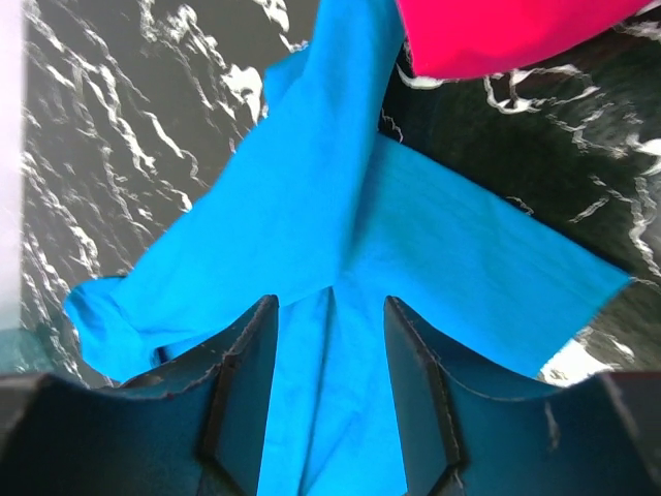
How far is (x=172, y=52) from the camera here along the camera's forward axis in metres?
0.31

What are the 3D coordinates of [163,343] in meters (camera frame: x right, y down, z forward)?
(-0.169, 0.090, 0.397)

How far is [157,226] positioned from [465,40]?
1.098ft

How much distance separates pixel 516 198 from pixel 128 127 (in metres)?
0.35

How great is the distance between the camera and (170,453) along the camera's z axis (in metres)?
0.06

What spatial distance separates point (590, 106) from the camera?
0.530ft

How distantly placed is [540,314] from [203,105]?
26.8cm

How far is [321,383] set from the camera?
29.3 centimetres

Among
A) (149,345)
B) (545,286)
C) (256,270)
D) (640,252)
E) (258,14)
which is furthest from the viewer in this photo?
(149,345)

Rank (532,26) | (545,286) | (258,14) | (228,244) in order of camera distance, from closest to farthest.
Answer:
(532,26), (545,286), (258,14), (228,244)

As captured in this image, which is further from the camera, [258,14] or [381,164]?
[258,14]

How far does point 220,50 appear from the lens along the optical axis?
11.05 inches

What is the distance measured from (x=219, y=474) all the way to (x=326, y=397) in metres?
0.23

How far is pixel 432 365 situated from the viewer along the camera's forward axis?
0.08 metres

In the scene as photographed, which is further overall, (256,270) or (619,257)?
(256,270)

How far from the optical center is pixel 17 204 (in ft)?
2.03

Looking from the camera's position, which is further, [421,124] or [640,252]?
[421,124]

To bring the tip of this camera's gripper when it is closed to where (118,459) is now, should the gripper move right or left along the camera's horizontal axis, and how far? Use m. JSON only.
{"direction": "left", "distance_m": 0.023}

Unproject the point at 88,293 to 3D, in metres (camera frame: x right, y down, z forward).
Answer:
(-0.310, 0.052, 0.505)

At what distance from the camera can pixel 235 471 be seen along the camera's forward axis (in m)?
0.09

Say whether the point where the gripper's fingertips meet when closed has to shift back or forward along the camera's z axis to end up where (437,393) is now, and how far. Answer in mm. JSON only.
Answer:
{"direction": "back", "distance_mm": 74}

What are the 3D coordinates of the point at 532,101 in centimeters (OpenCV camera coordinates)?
(8.6, -6.5, 17.4)

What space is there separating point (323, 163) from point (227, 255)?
0.14 metres

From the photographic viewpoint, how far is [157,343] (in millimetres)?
402

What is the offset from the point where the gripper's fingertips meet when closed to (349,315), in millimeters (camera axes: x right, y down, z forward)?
(11, 21, 112)

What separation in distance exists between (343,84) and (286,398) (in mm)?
232

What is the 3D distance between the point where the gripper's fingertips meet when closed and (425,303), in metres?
0.10
